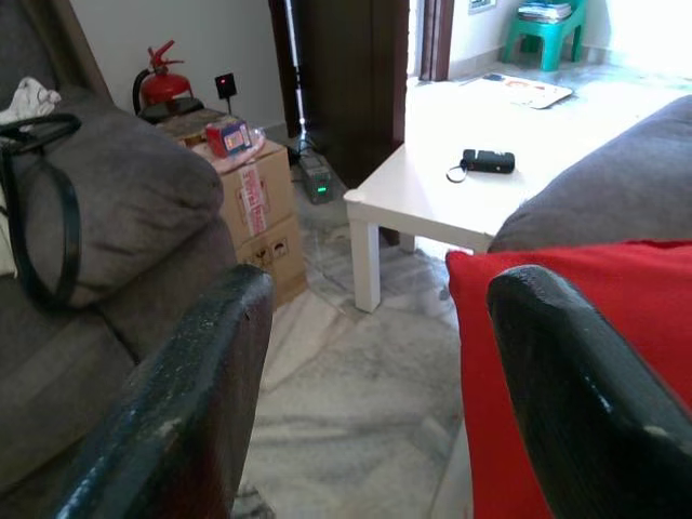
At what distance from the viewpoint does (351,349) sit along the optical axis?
1.05 m

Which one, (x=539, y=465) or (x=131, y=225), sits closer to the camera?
(x=539, y=465)

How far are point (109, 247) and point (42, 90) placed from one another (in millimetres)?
505

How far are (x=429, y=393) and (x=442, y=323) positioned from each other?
0.20 m

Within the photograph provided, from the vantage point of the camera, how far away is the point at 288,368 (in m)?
1.02

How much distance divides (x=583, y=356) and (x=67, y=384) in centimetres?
69.4

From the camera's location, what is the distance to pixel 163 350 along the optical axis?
66mm

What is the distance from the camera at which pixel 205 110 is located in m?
1.12

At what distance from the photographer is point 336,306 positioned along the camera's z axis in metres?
1.16

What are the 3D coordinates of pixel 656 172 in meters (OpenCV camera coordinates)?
(0.373, -0.101, 0.523)

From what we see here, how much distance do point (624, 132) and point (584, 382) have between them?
2.491ft

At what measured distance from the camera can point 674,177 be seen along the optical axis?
1.692 ft

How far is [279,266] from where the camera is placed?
1.10 metres

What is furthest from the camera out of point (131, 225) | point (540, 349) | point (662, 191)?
point (131, 225)

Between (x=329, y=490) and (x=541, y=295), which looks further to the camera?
(x=329, y=490)

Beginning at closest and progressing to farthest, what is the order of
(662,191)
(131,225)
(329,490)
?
(662,191), (131,225), (329,490)

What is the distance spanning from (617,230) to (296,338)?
79.3cm

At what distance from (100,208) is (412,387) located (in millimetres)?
710

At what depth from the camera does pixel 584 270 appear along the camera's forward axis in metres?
0.30

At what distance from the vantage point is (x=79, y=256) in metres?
0.55

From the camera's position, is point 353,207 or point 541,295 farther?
point 353,207

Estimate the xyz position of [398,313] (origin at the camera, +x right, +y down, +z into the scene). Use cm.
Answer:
(12.9, 14.9, 113.4)

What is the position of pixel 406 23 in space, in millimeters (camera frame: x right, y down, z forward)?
(129, -523, 975)
